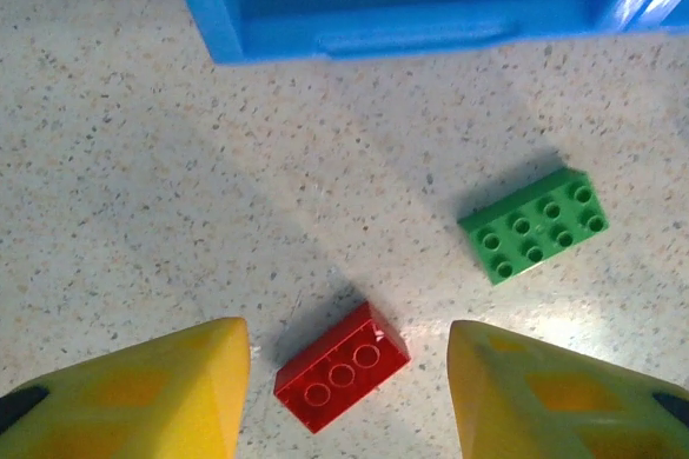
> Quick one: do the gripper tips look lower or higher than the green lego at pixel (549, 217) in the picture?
In the picture, the gripper tips appear lower than the green lego at pixel (549, 217).
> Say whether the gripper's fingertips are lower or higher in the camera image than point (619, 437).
The gripper's fingertips are higher in the camera image.
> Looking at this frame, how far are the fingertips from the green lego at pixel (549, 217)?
15.8 centimetres away.
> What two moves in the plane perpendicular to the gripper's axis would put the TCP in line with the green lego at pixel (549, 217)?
It's 9.5 centimetres to the right and 4.3 centimetres down in the gripper's frame.
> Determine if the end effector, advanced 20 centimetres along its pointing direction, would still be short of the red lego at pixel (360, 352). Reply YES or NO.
NO
